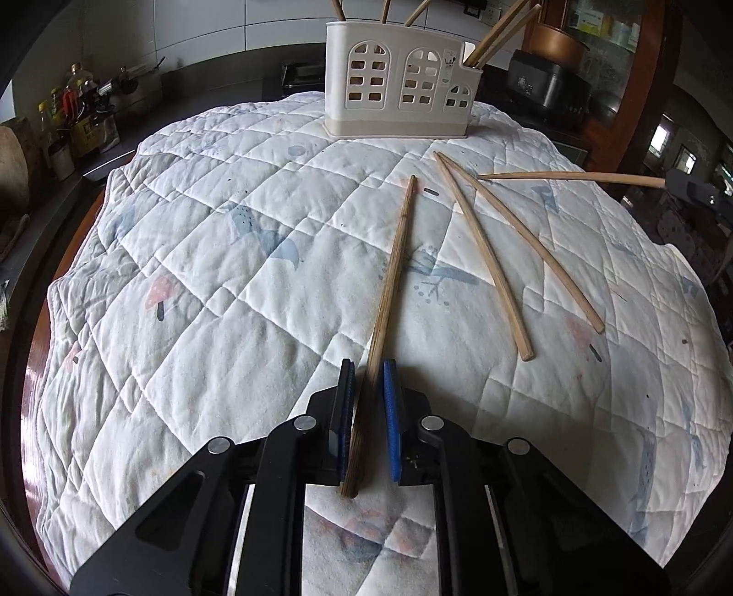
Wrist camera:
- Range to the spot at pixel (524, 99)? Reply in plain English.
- In camera coordinates, the spot at pixel (524, 99) has a depth of 71 cm.
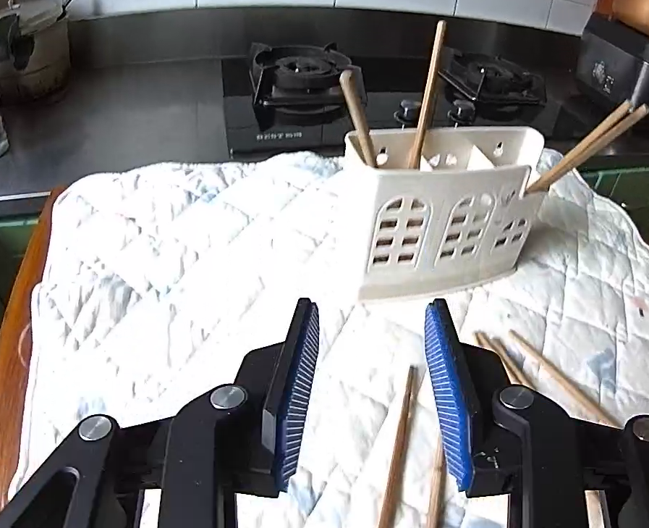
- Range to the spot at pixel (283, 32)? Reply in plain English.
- In camera coordinates, the spot at pixel (283, 32) has a depth of 94 cm.
